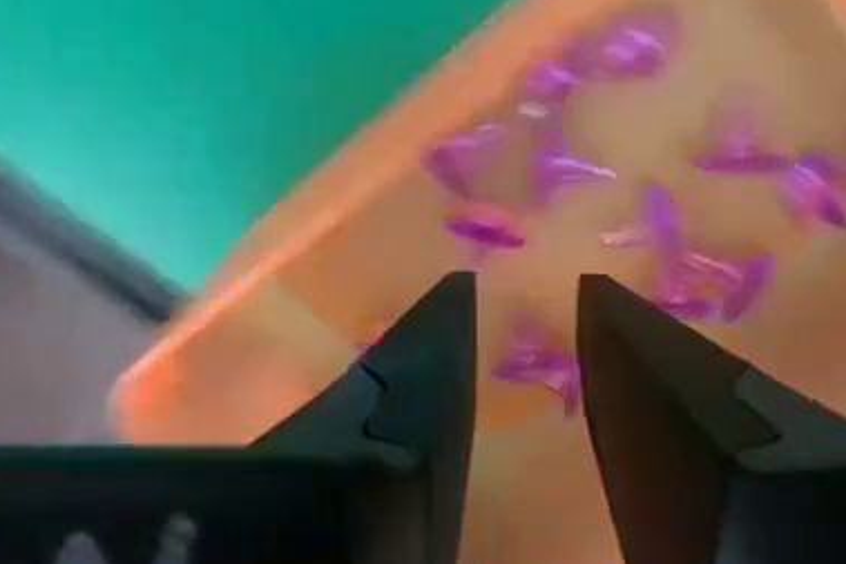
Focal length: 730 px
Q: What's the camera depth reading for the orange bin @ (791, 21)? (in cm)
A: 17.4 centimetres
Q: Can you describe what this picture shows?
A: A black two-jawed gripper reaches over an orange container with small, shiny purple pieces scattered in it, and a green surface lies beyond its edge.
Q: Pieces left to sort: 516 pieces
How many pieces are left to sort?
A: 516 pieces
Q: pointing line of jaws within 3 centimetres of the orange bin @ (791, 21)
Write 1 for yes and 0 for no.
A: 0
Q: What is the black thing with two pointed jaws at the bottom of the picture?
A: A robot gripper
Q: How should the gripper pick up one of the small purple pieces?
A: Close the jaws gently around a single piece and lift it straight up, without knocking the others.
